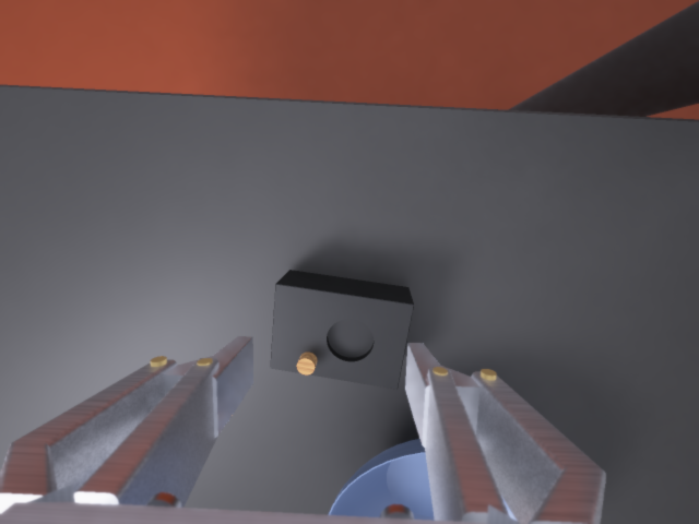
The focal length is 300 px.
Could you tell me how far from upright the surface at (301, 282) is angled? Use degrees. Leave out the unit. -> 1
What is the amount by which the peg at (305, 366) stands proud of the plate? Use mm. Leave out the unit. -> 9
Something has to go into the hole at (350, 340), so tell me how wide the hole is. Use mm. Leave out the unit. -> 35
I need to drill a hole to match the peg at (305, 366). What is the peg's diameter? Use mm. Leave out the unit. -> 14
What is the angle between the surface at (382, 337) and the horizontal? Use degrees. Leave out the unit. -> 0
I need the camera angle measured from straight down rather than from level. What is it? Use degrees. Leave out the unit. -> 15
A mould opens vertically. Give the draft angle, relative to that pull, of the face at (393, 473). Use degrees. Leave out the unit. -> 89
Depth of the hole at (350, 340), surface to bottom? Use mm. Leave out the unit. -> 6
